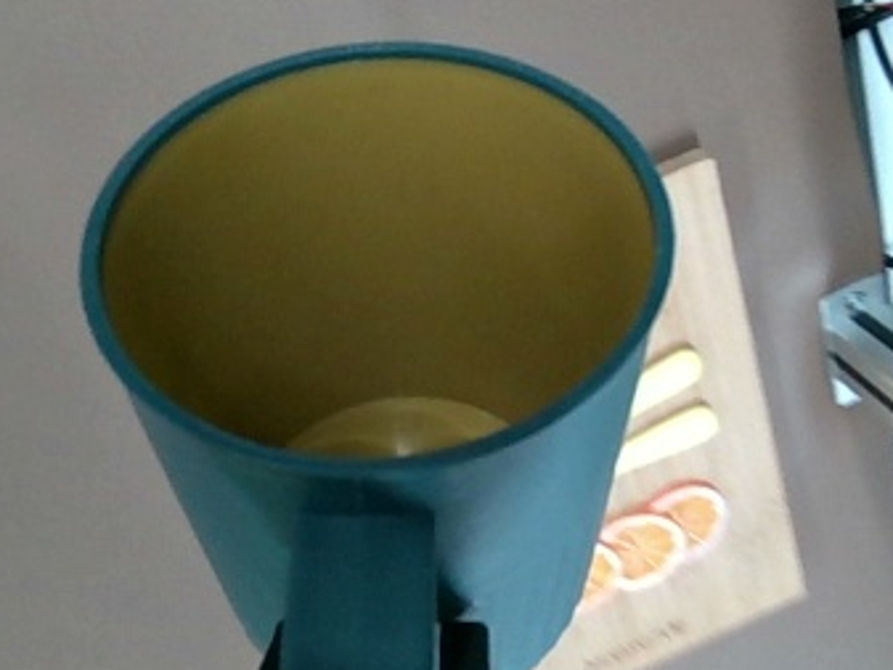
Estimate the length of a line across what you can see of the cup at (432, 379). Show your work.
True span ≈ 11.0 cm
Edge pixels: (285, 58), (553, 641)
Span in the image = √((553 - 285)² + (641 - 58)²) = 642 px
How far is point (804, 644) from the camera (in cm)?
72.6
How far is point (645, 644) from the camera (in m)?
0.665
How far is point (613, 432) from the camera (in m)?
0.149
